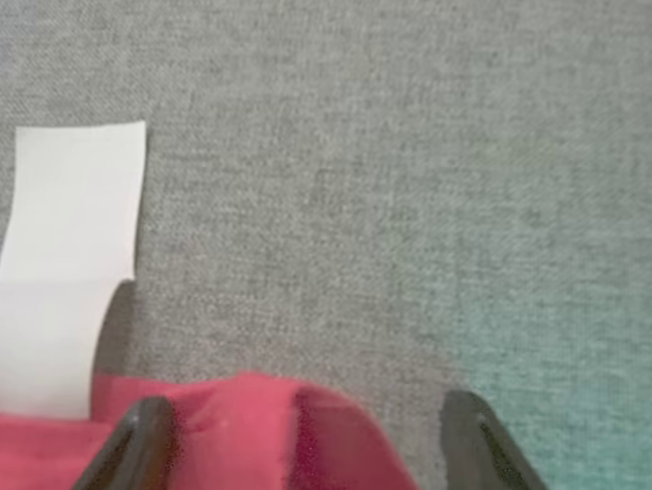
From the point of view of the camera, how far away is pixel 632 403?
0.097 m

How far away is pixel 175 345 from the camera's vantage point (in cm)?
10.9

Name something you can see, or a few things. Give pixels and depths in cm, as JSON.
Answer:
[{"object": "white tag", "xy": [52, 268], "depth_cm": 11.9}]

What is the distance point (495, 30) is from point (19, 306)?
10.0cm

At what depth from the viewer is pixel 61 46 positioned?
0.491 feet

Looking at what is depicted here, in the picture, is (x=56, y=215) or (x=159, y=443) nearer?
(x=159, y=443)

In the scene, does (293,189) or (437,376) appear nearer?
(437,376)

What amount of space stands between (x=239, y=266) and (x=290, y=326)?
15 millimetres

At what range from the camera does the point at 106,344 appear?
11.1 cm

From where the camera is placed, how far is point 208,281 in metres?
0.114

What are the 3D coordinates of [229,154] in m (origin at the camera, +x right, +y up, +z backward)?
(-0.018, 0.016, -0.128)

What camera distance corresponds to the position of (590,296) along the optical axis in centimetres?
10.6

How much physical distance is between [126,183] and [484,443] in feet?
0.262

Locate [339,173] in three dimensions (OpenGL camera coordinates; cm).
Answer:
(0.2, 1.2, -12.3)

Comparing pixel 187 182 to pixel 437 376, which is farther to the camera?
pixel 187 182

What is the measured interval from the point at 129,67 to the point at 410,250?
0.238 ft

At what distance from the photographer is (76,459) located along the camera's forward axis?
0.327ft

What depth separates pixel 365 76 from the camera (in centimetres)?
13.4
